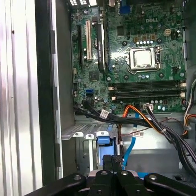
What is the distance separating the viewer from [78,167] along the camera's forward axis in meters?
0.38

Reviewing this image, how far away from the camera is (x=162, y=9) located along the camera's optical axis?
348mm

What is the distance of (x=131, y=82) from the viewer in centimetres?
35.5

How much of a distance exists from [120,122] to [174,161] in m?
0.17

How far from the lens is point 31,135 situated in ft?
1.32

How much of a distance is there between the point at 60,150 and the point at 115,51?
243 millimetres

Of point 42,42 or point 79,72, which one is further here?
point 79,72

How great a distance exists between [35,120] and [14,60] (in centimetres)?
16.2

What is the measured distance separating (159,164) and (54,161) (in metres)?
0.26

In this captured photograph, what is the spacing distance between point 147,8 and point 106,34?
0.12 meters

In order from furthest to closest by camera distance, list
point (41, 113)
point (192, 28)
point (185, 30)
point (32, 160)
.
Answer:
point (32, 160)
point (185, 30)
point (192, 28)
point (41, 113)

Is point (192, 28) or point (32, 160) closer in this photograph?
point (192, 28)

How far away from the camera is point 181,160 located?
0.25 metres

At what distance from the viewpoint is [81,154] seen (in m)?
0.38

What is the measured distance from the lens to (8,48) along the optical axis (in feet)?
1.36

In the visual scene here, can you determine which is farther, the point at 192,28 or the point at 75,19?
the point at 75,19

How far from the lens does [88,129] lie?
10.37 inches

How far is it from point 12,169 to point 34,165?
6.2 cm

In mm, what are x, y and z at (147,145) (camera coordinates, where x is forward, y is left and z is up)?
(367, -113, -110)

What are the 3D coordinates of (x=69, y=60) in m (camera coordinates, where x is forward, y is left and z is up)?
(0.357, 0.062, 0.082)

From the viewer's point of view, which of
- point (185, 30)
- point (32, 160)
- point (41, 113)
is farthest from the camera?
point (32, 160)

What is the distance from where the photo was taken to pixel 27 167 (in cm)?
40.3

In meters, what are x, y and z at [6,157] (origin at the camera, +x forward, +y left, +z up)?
(0.409, 0.231, -0.150)
